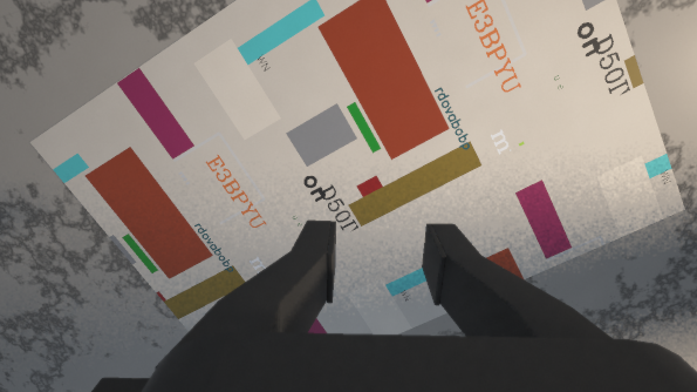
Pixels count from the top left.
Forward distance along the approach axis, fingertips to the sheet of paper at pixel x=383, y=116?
Approx. 9.1 centimeters.
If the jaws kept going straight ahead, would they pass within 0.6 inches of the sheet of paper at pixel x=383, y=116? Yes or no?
No.
